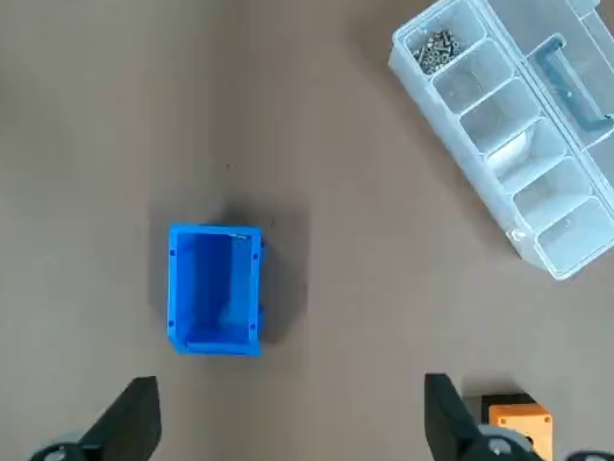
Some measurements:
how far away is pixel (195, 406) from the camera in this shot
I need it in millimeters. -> About 657 mm.
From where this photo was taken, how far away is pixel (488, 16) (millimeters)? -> Depth: 504 mm.
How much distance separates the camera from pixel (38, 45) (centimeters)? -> Pixel (38, 45) sits about 62 cm away.
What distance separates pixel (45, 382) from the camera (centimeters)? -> It's about 66 cm away.
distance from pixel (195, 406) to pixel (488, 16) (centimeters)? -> roughly 64 cm
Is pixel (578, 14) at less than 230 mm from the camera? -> no
